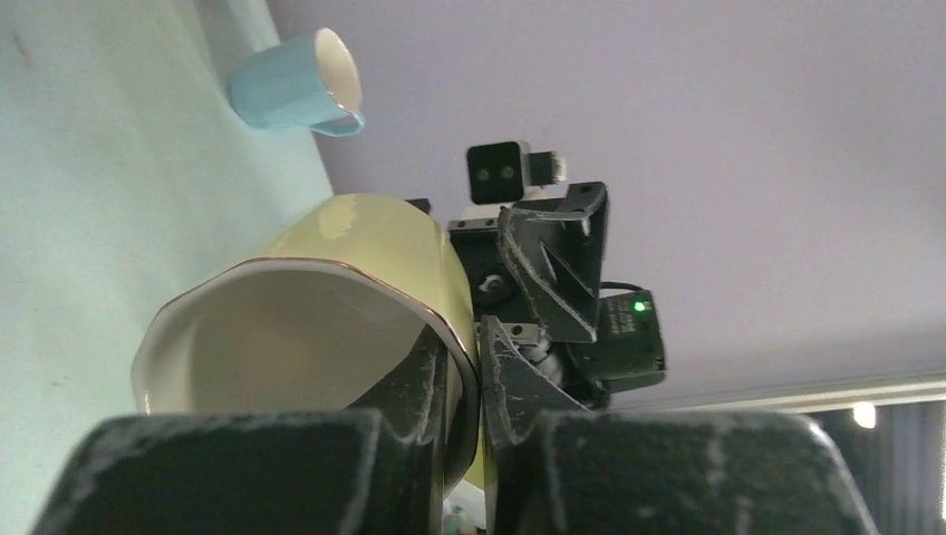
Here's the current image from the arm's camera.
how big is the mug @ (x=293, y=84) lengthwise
12.7 cm
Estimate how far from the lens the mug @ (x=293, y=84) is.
45.0 cm
